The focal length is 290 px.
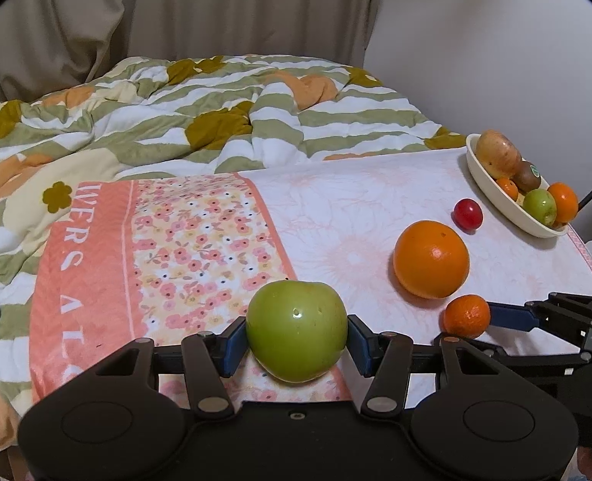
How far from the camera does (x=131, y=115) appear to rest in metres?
0.580

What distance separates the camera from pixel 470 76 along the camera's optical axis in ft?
2.488

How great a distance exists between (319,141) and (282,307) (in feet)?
1.964

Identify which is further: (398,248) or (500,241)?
(500,241)

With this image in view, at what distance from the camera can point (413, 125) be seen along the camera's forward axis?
2.583 ft

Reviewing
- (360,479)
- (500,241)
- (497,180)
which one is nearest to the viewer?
(360,479)

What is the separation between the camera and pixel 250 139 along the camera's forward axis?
53.0 cm

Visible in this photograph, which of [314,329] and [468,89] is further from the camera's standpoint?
[468,89]

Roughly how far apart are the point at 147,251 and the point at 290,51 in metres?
1.382

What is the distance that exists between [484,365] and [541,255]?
314 millimetres

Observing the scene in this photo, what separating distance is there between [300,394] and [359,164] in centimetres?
24.4

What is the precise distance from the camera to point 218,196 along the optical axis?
233 millimetres

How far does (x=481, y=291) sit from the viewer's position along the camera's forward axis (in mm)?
213

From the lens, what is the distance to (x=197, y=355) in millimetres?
87

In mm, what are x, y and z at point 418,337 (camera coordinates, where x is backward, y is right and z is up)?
(-179, 86, -67)

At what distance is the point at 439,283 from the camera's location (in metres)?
0.174

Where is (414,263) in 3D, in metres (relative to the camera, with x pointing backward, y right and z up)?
(-0.177, 0.077, -0.014)

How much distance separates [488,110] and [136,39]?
1.351 meters

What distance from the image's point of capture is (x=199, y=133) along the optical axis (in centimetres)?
56.8

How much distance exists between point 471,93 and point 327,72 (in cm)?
52.8

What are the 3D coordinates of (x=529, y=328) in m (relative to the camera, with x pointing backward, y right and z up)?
(-0.148, 0.169, -0.060)

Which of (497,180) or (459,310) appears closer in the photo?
(459,310)

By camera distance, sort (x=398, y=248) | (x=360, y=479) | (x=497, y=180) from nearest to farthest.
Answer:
(x=360, y=479), (x=398, y=248), (x=497, y=180)
